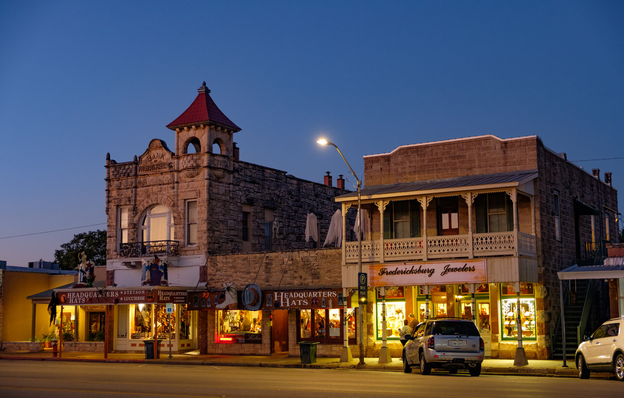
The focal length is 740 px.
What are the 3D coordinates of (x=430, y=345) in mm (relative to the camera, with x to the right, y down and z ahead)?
(3399, 4186, 21094)

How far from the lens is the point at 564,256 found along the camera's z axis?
30.7 m

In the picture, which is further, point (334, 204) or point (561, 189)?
point (334, 204)

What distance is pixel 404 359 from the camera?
23.5 metres

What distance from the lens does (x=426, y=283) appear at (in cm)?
2783

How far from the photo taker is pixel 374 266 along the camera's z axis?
29312 millimetres

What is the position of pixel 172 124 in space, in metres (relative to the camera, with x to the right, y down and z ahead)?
(-7.11, -3.78, 37.53)

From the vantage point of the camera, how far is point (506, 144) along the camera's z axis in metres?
29.1

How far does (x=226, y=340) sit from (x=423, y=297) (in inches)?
395

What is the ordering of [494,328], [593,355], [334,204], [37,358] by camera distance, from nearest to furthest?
[593,355]
[494,328]
[37,358]
[334,204]

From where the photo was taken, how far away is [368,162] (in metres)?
32.0

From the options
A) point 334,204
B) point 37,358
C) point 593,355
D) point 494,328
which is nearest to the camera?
point 593,355

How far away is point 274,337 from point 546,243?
12923 millimetres

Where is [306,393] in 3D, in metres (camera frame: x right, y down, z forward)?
(-0.11, 4.13, 15.62)

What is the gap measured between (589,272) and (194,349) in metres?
19.2

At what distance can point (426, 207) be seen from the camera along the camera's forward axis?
27938 millimetres

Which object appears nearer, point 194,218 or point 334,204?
point 194,218

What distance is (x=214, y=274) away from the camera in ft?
116

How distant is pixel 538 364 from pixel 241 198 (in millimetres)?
18102

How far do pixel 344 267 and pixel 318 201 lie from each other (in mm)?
14498

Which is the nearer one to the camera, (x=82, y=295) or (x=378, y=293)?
(x=378, y=293)

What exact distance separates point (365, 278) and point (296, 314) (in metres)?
5.98

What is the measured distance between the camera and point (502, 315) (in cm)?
2825
